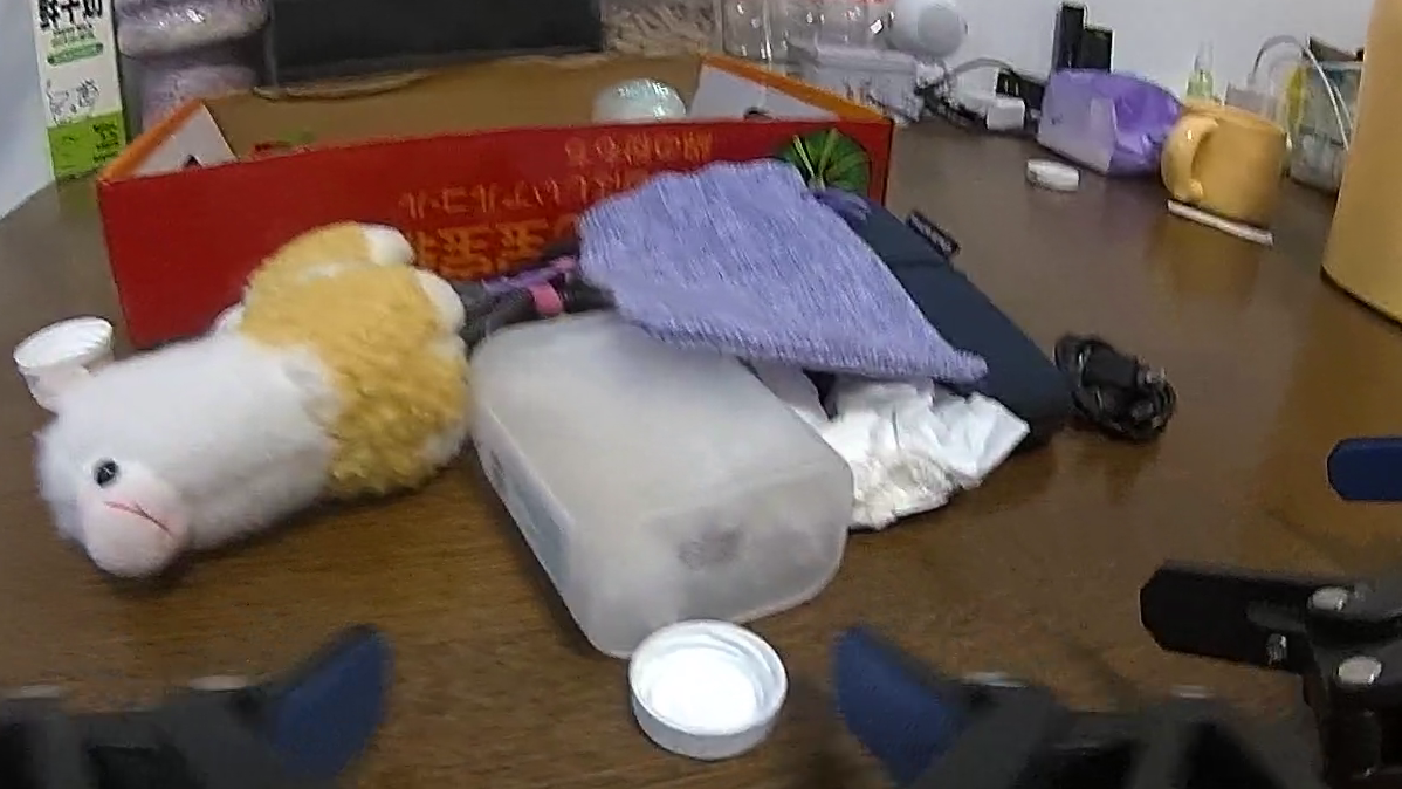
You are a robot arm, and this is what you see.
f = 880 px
If the lens is focused on the yellow mug at (x=1221, y=163), should I tell the photographer to turn the focus farther or nearer to sharpen the white bottle cap at (x=708, y=686)?
nearer

Is it correct to say that the yellow mug at (x=1221, y=163) sits farther from the camera than the white bottle cap at (x=708, y=686)?
yes

Putting the white bottle cap at (x=708, y=686) into the spot the yellow mug at (x=1221, y=163) currently occupies means moving it which way in the image, right or left?
right

Which edge should a side-to-side scan start from, left or right, if the white bottle cap at (x=708, y=686) is meant to come after the yellow mug at (x=1221, y=163)?
right

